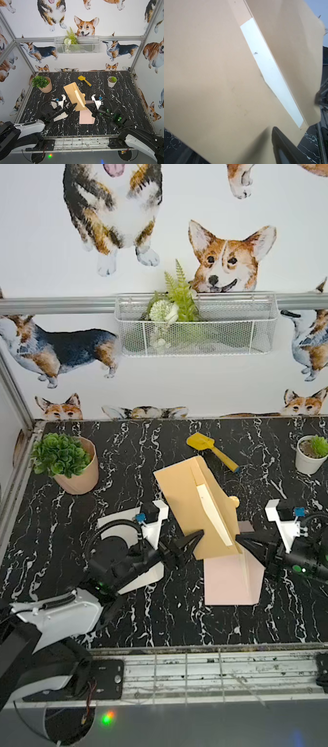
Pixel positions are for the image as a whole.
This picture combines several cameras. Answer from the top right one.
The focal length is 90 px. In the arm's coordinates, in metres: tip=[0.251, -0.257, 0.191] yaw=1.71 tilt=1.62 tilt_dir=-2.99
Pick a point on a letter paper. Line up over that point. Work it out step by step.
Letter paper: at (269, 71)
Spot straight below the gripper: (238, 131)
Offset right in the picture ~ 0.016 m
Offset up in the picture ~ 0.021 m
Picture right, in the arm's axes = (cos(yaw), sin(yaw)) = (cos(1.71), sin(1.71)) = (-0.139, 0.990)
Picture up, in the arm's axes = (-sin(yaw), cos(yaw)) = (-0.990, -0.139)
Move = offset right * picture right + offset up * picture up = 0.016 * (-0.139, 0.990) + 0.021 * (-0.990, -0.139) = (-0.023, 0.013) m
Goal = tip + move = (0.251, -0.257) + (-0.023, 0.013) = (0.228, -0.244) m
Distance to move = sqrt((-0.023)**2 + 0.013**2) = 0.026 m
Lined up to begin with (within 0.02 m)? 0.026 >= 0.02, so no
